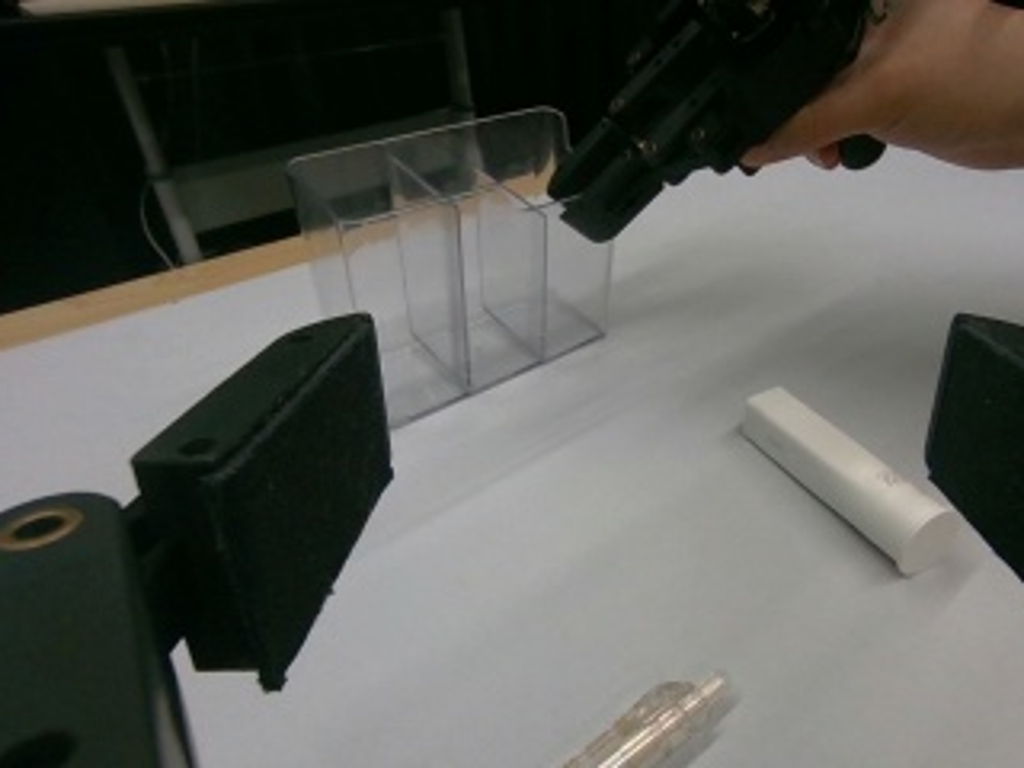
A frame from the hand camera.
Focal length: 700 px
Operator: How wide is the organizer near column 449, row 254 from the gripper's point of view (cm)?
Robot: 10.8 cm, roughly.
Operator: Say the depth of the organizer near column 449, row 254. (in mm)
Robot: Maybe 286 mm.
